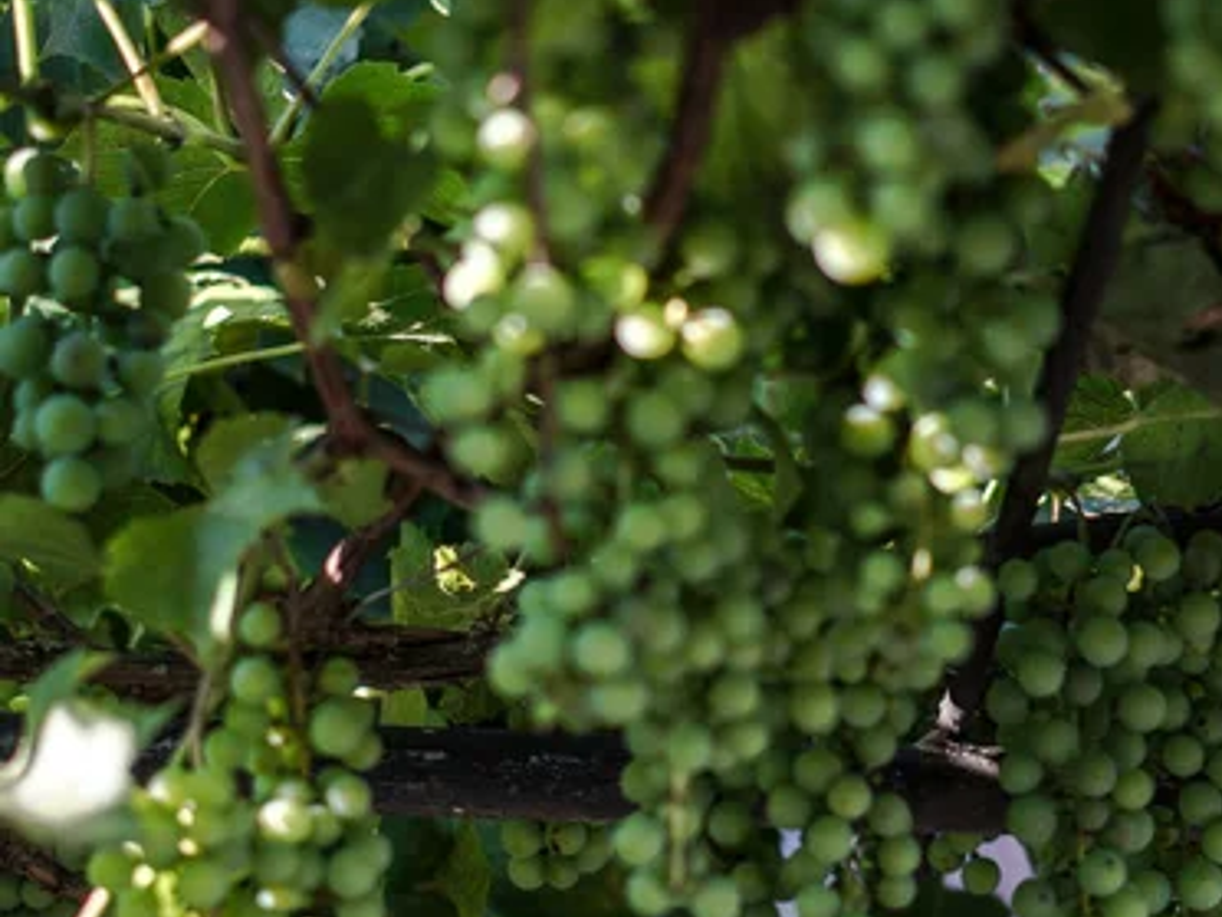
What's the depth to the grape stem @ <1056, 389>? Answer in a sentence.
Relative to the camera, the grape stem @ <1056, 389> sits at a depth of 83.1 cm.
